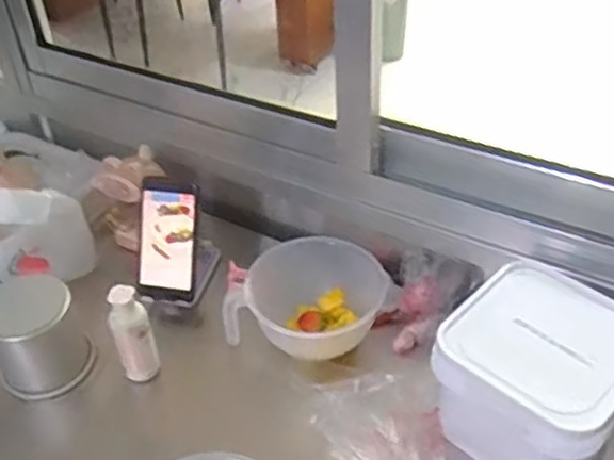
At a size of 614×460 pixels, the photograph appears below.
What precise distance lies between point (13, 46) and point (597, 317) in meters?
0.897

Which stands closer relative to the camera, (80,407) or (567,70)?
(80,407)

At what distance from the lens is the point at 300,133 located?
3.270 feet

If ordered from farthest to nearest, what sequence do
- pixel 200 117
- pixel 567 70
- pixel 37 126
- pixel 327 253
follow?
pixel 567 70 > pixel 37 126 > pixel 200 117 > pixel 327 253

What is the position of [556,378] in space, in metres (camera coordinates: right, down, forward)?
(0.228, 0.136, 0.686)

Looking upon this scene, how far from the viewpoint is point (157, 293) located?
93.7cm

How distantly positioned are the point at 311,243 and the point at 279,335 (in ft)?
0.394

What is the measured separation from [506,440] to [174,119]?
0.673 meters

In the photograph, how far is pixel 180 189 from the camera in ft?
2.947

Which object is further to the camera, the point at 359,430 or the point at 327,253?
the point at 327,253

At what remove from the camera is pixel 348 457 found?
770 millimetres

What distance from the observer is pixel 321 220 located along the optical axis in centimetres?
99.9

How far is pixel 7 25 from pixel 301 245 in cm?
58.4

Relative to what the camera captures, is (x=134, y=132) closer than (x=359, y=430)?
No

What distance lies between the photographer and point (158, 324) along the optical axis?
94.8 cm

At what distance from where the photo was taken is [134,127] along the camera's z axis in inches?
46.50

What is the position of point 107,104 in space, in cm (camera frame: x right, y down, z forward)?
(-32.1, -20.1, 118.0)

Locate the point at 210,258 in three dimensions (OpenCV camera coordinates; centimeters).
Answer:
(-12.9, 3.8, 98.4)

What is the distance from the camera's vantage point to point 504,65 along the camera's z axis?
2.754 metres

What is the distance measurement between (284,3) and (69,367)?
81.99 inches

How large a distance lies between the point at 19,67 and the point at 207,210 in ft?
1.210

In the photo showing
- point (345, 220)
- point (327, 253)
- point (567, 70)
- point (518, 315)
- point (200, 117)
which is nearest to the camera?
point (518, 315)

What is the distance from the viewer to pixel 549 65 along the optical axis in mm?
2698
